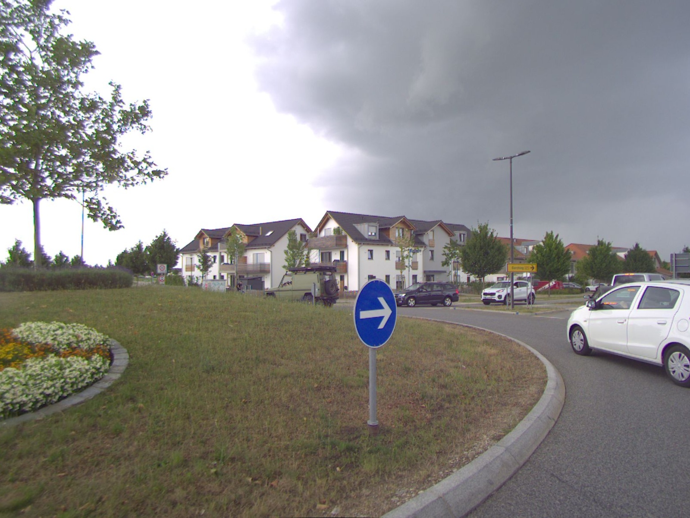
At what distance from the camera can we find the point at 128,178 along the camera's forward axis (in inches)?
474

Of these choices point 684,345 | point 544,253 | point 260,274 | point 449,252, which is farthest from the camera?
point 260,274

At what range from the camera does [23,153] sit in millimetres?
8847

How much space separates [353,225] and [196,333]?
45.8 m

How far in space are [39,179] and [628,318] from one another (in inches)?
493

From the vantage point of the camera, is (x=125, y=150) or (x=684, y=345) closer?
(x=684, y=345)

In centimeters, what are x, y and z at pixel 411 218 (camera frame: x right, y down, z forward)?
(958, -556, 6148)

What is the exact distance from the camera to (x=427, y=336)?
28.8 feet

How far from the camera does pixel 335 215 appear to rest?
52400 millimetres

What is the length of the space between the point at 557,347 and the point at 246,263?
173ft

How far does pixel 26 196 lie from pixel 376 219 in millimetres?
48017

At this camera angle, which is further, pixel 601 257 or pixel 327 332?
pixel 601 257

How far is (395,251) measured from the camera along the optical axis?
53159 millimetres

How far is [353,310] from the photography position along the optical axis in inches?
146

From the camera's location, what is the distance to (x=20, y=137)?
8.67 meters

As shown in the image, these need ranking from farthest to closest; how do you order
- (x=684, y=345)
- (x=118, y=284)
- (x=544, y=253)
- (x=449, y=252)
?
1. (x=449, y=252)
2. (x=544, y=253)
3. (x=118, y=284)
4. (x=684, y=345)

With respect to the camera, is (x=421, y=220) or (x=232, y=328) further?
(x=421, y=220)

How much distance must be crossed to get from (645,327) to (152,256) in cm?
4289

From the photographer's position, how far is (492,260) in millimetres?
38716

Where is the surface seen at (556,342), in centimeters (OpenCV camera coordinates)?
(486, 184, 986)

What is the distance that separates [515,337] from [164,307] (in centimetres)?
806

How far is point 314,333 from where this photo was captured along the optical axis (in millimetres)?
7233

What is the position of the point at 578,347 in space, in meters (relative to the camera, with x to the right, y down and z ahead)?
(4.60, 1.68, 8.49)
